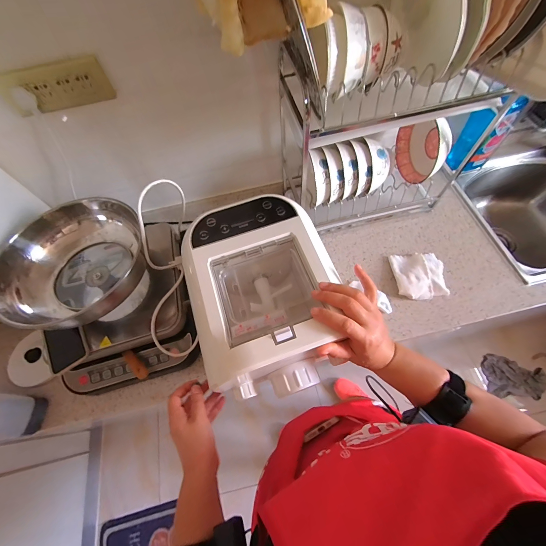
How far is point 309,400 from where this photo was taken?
1133 millimetres

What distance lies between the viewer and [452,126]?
0.735 metres

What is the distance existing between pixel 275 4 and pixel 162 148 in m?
0.432

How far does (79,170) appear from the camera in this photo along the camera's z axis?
0.592m

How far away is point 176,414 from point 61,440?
3.097 ft

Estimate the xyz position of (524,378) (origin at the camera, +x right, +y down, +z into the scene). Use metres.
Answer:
(1.028, 0.431, 1.049)

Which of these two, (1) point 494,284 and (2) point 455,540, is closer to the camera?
(2) point 455,540

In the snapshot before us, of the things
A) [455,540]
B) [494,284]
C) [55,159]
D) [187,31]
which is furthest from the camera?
[494,284]

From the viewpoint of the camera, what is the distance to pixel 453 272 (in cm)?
67.0

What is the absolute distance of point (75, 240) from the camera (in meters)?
0.577

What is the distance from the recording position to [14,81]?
44.1cm

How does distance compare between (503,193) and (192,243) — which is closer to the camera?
(192,243)

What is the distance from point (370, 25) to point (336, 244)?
1.514 ft

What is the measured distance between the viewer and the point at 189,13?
0.483 meters

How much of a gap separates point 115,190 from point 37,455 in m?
0.946

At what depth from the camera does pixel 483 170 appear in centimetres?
78.9

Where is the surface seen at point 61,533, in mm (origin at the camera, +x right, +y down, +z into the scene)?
(-709, 874, 858)

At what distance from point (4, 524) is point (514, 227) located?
1.863m

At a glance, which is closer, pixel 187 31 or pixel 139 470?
pixel 187 31

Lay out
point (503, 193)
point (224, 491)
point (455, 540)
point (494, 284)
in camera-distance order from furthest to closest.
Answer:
point (224, 491), point (503, 193), point (494, 284), point (455, 540)

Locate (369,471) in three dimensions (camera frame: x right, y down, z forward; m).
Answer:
(0.090, 0.184, 0.238)

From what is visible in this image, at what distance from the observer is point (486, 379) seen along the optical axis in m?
1.115

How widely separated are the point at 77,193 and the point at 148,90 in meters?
0.302
